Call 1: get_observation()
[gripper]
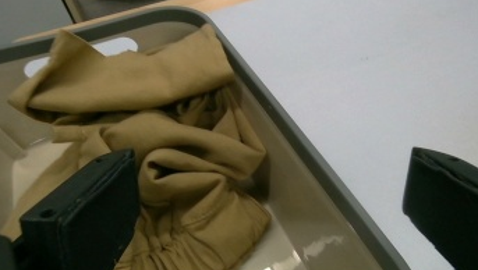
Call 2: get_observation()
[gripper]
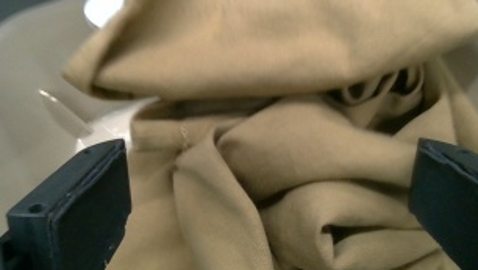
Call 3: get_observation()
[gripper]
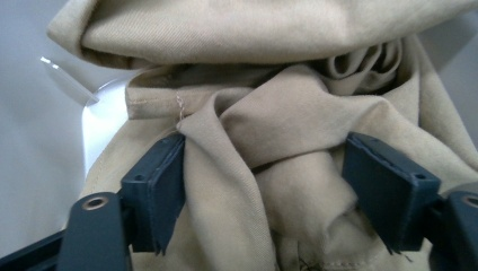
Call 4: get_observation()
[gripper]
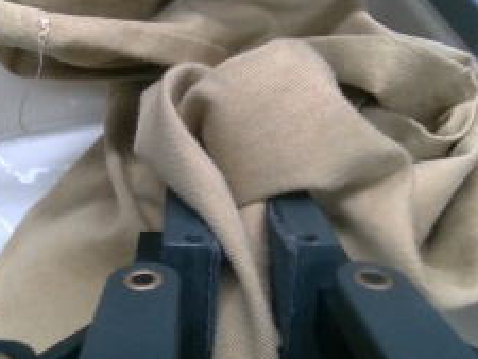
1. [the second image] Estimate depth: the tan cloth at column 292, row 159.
Approx. 10.6 cm.
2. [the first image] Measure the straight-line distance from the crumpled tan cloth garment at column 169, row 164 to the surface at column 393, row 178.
Approx. 18.1 cm.
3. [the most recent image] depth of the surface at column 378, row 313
Approx. 6.7 cm.
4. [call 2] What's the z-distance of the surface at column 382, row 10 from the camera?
Approx. 10.7 cm.
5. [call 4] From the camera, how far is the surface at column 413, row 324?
Approx. 6.5 cm.
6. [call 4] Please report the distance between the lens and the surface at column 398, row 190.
Approx. 10.0 cm.
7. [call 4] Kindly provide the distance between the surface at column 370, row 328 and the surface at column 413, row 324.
Approx. 0.6 cm.
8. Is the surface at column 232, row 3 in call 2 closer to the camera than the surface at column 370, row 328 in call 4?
No.
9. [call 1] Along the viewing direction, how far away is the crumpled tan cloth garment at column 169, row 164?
Approx. 17.4 cm.
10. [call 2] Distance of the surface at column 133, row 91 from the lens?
Approx. 12.0 cm.
